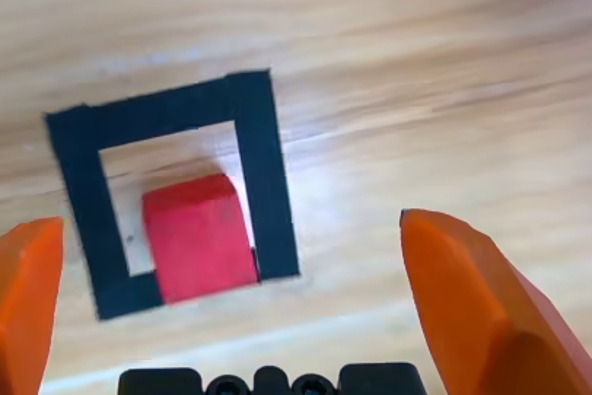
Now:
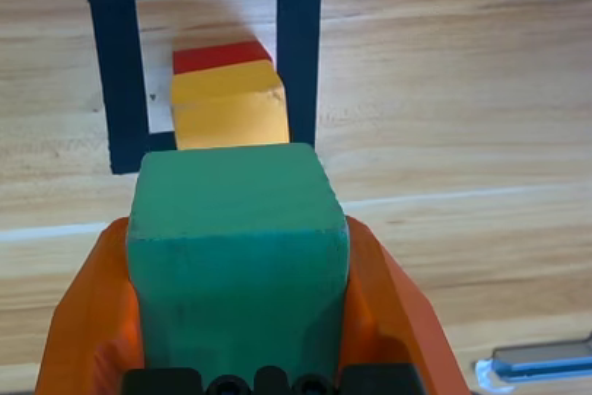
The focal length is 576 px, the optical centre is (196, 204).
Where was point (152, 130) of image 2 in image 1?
[132, 272]
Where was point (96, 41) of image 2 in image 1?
[68, 194]
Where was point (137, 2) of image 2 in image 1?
[101, 152]
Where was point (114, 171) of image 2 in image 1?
[100, 317]
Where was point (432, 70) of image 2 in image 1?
[402, 175]
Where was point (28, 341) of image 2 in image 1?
out of view
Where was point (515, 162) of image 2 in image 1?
[508, 253]
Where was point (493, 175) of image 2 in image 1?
hidden
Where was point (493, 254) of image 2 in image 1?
hidden
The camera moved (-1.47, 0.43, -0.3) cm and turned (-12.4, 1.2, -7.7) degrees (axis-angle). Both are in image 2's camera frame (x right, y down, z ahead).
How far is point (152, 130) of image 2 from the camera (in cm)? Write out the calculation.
In image 1: (132, 272)
Lens distortion: small
Corrected for the turn = (132, 272) rotated by (12.4, -1.2, 7.7) degrees = (120, 137)
Disparity in x = 120 − 152 = -32 px
Pixels from centre = 120 − 196 = -76 px
Depth = (focal length × move right − pixels from centre × move ahead) ÷ disparity = (576 × (-1.47) − (-76) × (-0.3)) ÷ (-32) = (-846.72 − 22.8) ÷ (-32) = -869.52 ÷ (-32) = 27.2 cm
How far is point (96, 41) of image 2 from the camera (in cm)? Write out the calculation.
In image 1: (68, 194)
Lens distortion: small
Corrected for the turn = (68, 194) rotated by (12.4, -1.2, 7.7) degrees = (62, 48)
Disparity in x = 62 − 96 = -34 px
Pixels from centre = 62 − 196 = -134 px
Depth = (focal length × move right − pixels from centre × move ahead) ÷ disparity = (576 × (-1.47) − (-134) × (-0.3)) ÷ (-34) = (-846.72 − 40.2) ÷ (-34) = -886.92 ÷ (-34) = 26.1 cm
